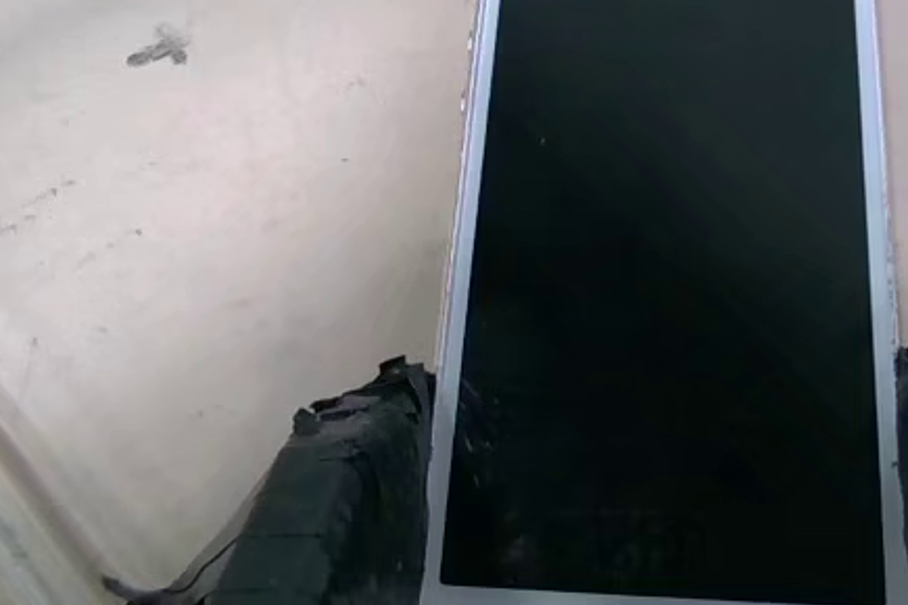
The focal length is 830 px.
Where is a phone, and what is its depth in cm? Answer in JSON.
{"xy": [671, 299], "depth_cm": 9.9}
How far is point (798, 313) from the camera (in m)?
0.099
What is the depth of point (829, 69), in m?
0.110
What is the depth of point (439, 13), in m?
0.120
